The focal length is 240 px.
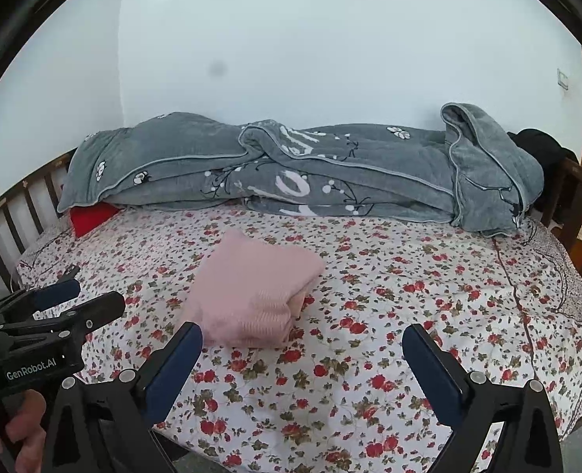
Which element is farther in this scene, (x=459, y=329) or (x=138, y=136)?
(x=138, y=136)

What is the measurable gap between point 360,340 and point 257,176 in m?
0.50

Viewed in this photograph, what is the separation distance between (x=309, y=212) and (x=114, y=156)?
76.0 centimetres

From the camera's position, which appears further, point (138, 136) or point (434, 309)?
point (138, 136)

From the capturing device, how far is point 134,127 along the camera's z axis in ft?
2.62

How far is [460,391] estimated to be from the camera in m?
0.06

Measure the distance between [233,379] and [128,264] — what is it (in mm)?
435

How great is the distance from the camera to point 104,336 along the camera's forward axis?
335mm

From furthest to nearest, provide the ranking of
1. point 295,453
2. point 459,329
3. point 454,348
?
point 459,329, point 454,348, point 295,453

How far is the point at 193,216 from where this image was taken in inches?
28.44

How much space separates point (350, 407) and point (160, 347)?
298 mm

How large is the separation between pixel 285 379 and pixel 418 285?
28.1cm

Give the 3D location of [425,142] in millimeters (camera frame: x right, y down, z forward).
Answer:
(461, -339, 708)

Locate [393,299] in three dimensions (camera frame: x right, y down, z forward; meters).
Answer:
(0.173, 0.104, 0.373)

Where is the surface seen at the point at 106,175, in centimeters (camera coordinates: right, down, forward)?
(-68.5, -24.2, 68.6)

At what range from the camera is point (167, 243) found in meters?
0.59

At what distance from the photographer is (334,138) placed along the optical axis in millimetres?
734

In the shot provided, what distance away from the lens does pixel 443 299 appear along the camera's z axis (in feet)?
1.12

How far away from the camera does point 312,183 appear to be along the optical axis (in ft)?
2.10

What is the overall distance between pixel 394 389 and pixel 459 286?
258mm

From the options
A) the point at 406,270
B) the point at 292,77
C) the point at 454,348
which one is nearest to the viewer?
the point at 454,348

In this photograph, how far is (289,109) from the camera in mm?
864

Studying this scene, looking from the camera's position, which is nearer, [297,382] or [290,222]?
[297,382]
